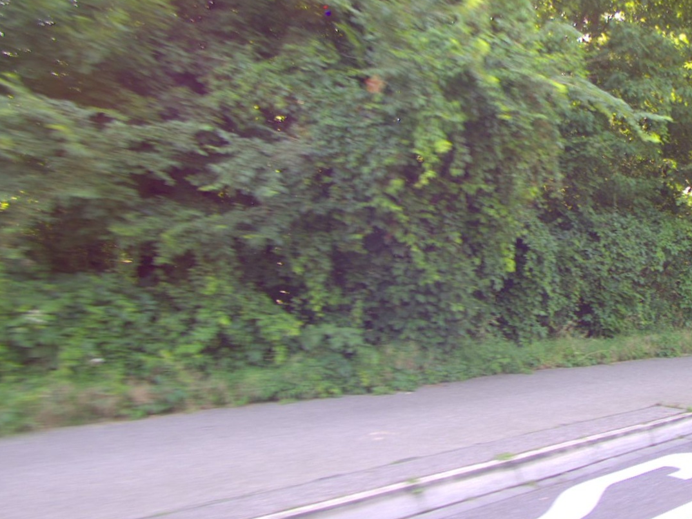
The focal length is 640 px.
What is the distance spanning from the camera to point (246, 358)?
8.23 m

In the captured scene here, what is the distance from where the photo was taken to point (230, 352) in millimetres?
8151

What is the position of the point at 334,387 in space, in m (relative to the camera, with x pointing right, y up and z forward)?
(-0.12, -1.49, 7.81)

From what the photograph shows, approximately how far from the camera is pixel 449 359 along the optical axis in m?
9.31

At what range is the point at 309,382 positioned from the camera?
7.67m

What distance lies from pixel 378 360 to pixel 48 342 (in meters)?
3.50

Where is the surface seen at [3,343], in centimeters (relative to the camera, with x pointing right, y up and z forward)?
(-343, -84, 701)

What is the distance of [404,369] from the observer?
8535 mm

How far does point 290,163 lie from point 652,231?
30.1 ft

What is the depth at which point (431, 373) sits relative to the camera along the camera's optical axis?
872cm

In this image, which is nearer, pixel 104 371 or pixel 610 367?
pixel 104 371

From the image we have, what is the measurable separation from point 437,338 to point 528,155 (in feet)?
9.63

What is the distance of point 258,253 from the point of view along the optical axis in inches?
371

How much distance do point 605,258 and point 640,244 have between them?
3.32ft

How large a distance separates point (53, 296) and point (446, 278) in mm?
5074

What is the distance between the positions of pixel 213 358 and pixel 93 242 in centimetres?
258

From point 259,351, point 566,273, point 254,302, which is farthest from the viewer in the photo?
point 566,273

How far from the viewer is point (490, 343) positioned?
32.3 ft

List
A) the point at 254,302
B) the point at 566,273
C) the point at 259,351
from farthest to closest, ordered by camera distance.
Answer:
the point at 566,273 → the point at 254,302 → the point at 259,351

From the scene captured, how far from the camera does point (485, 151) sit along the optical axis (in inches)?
369

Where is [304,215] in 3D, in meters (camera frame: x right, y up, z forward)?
(-0.53, 0.57, 8.79)

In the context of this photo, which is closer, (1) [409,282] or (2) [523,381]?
(2) [523,381]

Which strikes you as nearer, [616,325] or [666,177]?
[616,325]
